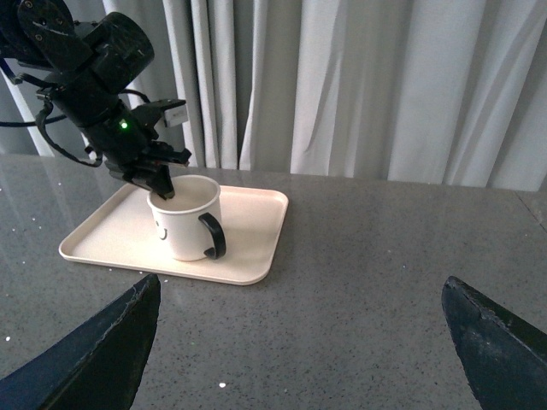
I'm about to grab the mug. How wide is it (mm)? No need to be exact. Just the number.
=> 84
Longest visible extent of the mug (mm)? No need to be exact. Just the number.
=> 118
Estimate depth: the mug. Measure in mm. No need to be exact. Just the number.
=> 416
